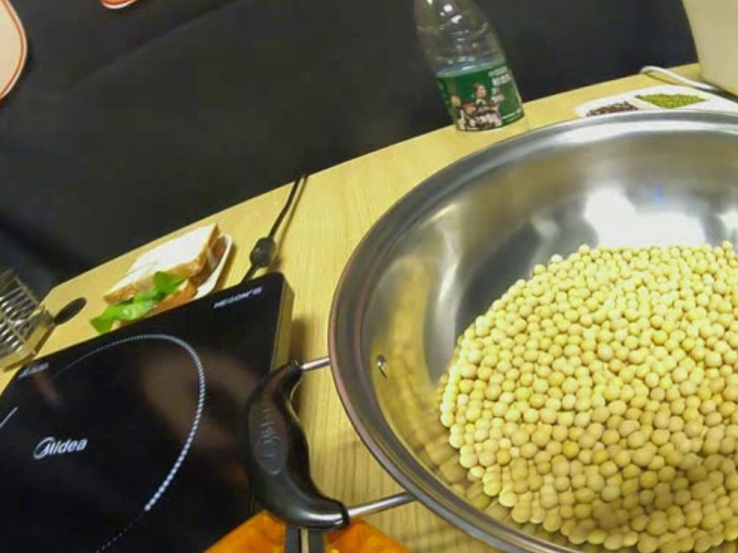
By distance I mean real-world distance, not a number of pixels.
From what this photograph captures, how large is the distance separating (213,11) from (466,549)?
660 mm

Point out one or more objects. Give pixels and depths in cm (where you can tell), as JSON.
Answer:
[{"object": "cooktop", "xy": [85, 479], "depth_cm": 17.6}, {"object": "pot", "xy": [650, 345]}]

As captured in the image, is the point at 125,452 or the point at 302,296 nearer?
the point at 125,452

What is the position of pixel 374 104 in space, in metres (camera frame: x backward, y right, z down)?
(-0.602, 0.013, -0.260)

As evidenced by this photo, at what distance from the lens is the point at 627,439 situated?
0.149m

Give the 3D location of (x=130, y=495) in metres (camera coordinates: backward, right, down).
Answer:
(-0.162, -0.097, 0.105)

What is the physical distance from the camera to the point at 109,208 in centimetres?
65.4

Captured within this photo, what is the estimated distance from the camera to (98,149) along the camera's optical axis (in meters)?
0.596

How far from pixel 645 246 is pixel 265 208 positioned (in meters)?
0.419

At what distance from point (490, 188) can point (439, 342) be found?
0.099 meters

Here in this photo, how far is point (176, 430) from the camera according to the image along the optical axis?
0.625 feet

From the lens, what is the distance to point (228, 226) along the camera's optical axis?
53.9cm

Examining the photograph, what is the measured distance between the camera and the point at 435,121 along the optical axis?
61.9 centimetres

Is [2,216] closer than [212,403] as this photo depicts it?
No

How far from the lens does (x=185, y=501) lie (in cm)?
15.3

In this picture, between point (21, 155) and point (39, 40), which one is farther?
point (21, 155)

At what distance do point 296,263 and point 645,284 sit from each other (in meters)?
0.276

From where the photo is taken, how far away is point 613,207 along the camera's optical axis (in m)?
0.246
